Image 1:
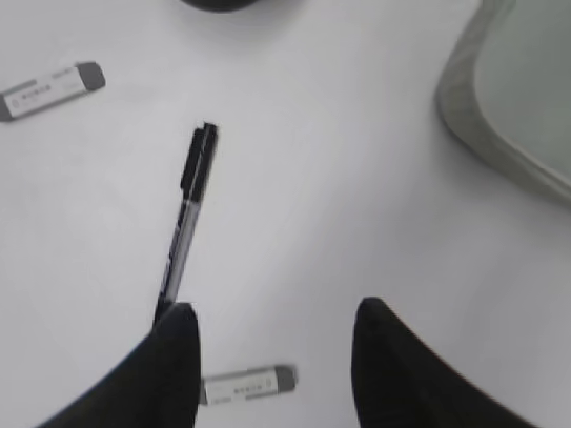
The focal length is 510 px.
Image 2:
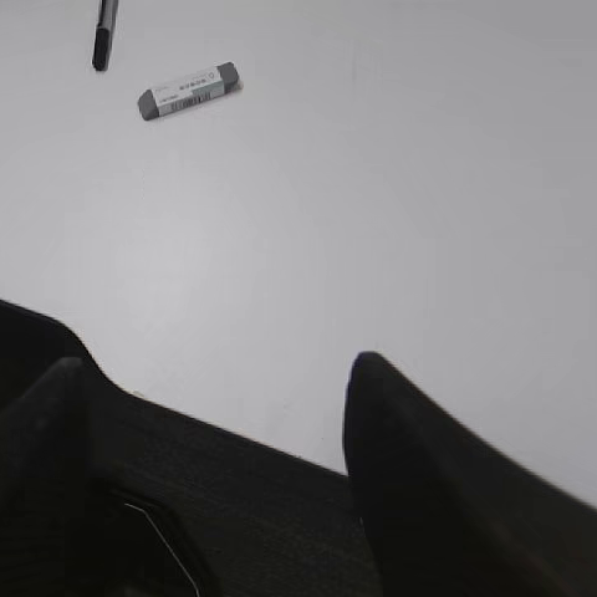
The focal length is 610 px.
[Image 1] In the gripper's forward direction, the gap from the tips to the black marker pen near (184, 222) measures 184 mm.
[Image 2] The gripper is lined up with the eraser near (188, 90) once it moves 14 mm to the left and 21 mm up.
